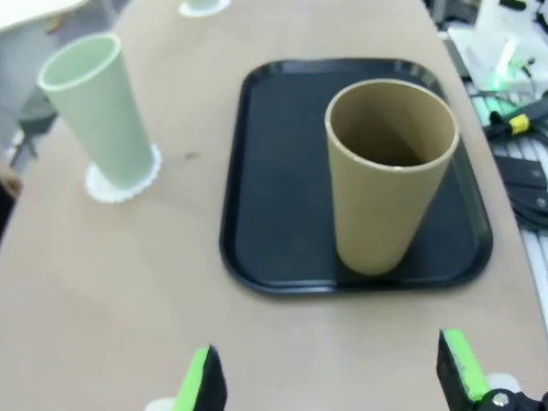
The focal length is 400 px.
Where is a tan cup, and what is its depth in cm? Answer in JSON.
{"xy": [391, 130], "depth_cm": 30.2}
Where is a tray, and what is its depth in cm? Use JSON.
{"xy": [278, 246], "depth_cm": 38.0}
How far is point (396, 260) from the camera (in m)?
0.34
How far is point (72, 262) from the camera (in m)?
0.37
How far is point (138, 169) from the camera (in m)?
0.42
